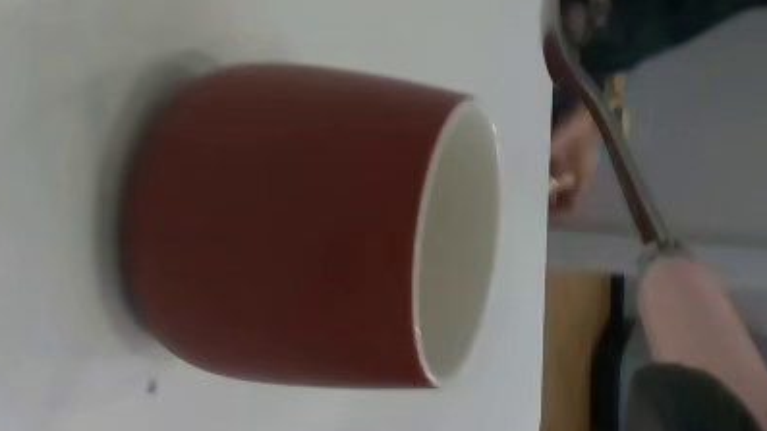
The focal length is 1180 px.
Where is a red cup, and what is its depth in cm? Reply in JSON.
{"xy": [312, 209], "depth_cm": 29.5}
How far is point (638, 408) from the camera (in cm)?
12.1
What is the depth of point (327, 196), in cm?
29.4
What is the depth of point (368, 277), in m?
0.289
